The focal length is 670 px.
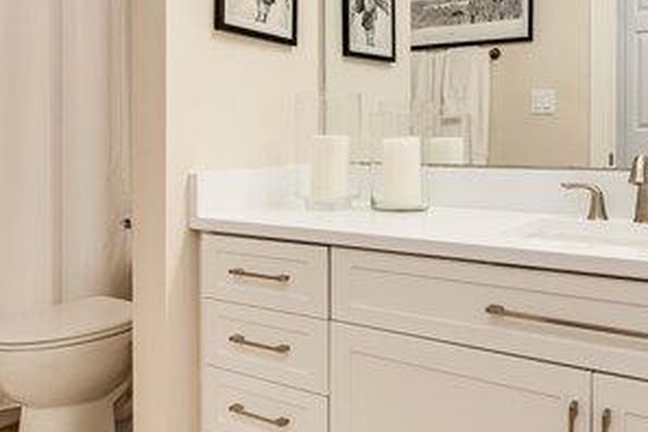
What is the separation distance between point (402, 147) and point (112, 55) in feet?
4.60

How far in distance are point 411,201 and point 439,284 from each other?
0.46m

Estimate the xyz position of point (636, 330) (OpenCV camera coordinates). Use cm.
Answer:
(50, 18, 112)

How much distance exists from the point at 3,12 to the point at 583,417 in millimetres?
2116

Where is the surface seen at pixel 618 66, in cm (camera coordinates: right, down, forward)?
(74, -38, 165)

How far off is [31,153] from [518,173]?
5.38 ft

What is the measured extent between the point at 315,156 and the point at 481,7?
64cm

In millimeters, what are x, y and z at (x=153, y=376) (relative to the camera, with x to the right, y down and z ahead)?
(-425, 391, 1715)

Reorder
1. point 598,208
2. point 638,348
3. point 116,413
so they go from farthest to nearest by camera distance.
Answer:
1. point 116,413
2. point 598,208
3. point 638,348

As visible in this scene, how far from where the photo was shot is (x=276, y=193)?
6.18 feet

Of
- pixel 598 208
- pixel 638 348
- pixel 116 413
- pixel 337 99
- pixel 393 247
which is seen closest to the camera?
pixel 638 348

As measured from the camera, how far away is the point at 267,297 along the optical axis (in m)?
1.58

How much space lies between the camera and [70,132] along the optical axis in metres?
2.44

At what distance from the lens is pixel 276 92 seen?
1.94 metres

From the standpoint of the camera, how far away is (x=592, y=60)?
1694 mm

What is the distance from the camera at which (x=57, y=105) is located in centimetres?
240

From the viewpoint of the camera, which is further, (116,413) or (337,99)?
(116,413)

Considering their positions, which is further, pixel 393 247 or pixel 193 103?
pixel 193 103

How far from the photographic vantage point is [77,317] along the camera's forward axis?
2110 millimetres

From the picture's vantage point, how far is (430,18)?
6.35 feet

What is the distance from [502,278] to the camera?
124 centimetres

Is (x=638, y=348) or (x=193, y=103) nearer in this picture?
(x=638, y=348)

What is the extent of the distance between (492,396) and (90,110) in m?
1.85
